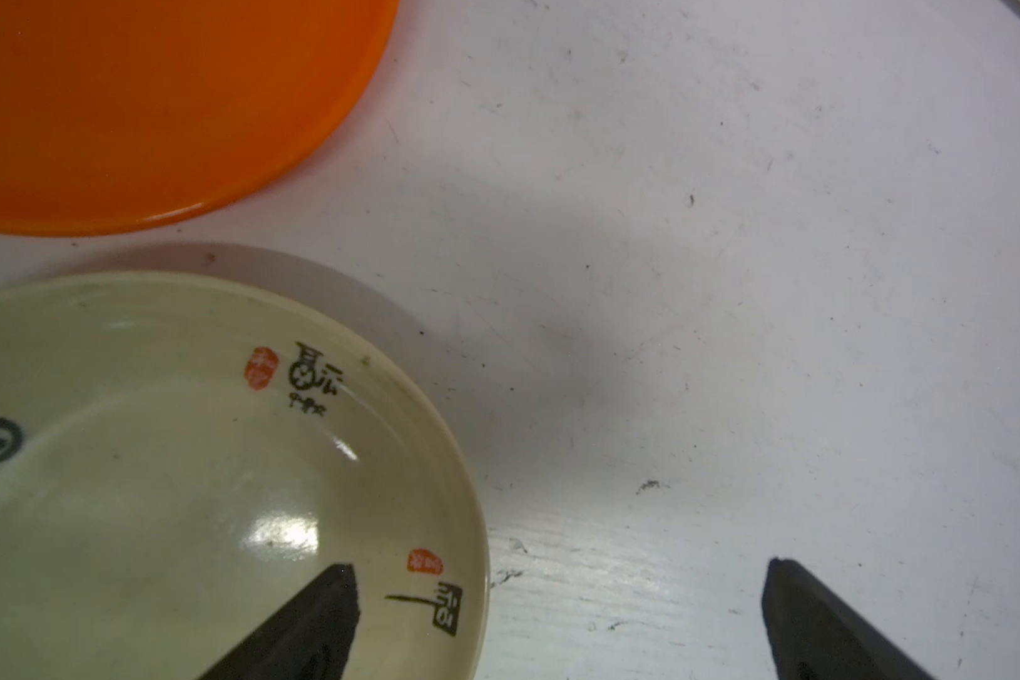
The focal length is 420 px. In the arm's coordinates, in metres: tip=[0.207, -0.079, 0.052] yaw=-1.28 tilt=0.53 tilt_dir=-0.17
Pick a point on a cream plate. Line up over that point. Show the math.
Cream plate: at (206, 450)
Where the gripper would land: (531, 513)
Offset right in the picture ≈ -0.086 m
Offset up in the picture ≈ 0.026 m
Picture right, in the arm's axes = (cos(yaw), sin(yaw)) = (cos(-1.28), sin(-1.28)) = (0.287, -0.958)
Picture up, in the arm's axes = (-sin(yaw), cos(yaw)) = (0.958, 0.287)
Move = offset right × picture right + offset up × picture up = -0.086 × (0.287, -0.958) + 0.026 × (0.958, 0.287) = (0.000, 0.090) m
Goal = tip + move = (0.207, -0.079) + (0.000, 0.090) = (0.207, 0.011) m
Distance to move = √(0.000² + 0.090²) = 0.090 m
Lined up to begin with (within 0.02 m)? 0.090 ≥ 0.02, so no
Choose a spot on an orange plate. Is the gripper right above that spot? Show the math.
Orange plate: at (156, 92)
Where the gripper would land: (531, 513)
Offset right in the picture ≈ -0.094 m
Offset up in the picture ≈ 0.108 m
Picture right, in the arm's axes = (cos(yaw), sin(yaw)) = (cos(-1.28), sin(-1.28)) = (0.287, -0.958)
Picture up, in the arm's axes = (-sin(yaw), cos(yaw)) = (0.958, 0.287)
Move = offset right × picture right + offset up × picture up = -0.094 × (0.287, -0.958) + 0.108 × (0.958, 0.287) = (0.076, 0.121) m
Goal = tip + move = (0.207, -0.079) + (0.076, 0.121) = (0.283, 0.042) m
Distance to move = √(0.076² + 0.121²) = 0.143 m
Lined up (within 0.02 m)? 0.143 ≥ 0.02, so no
